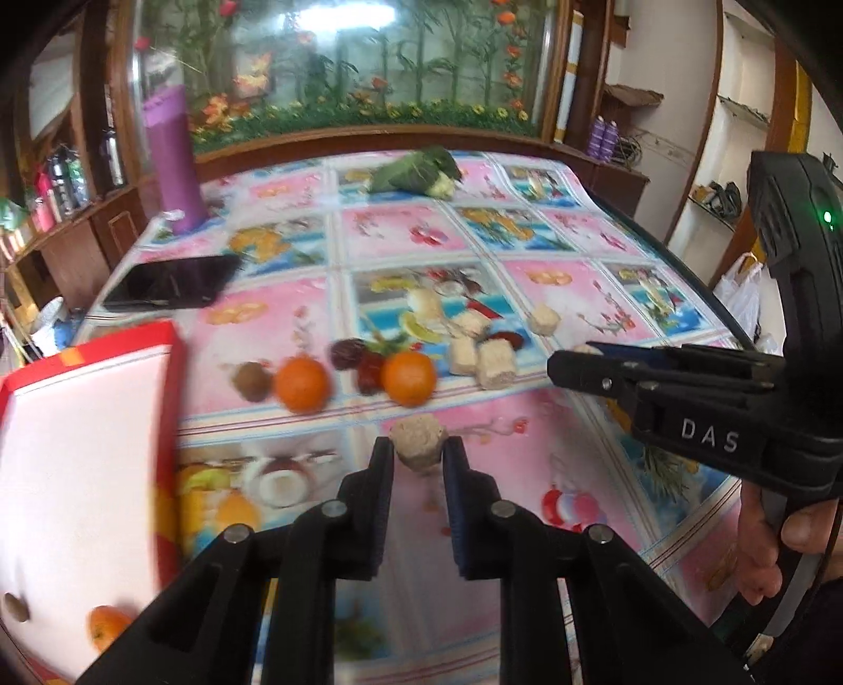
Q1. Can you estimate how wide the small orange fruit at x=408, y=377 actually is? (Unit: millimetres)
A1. Close to 30 mm.

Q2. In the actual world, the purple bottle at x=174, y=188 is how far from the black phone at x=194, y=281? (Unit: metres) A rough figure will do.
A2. Roughly 0.20 m.

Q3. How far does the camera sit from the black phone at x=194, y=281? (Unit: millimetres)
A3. Roughly 244 mm from the viewpoint.

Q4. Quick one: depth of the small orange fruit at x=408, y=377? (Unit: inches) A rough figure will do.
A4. Its depth is about 7 in.

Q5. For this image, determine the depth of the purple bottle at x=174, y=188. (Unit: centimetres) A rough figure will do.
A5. About 29 cm from the camera.

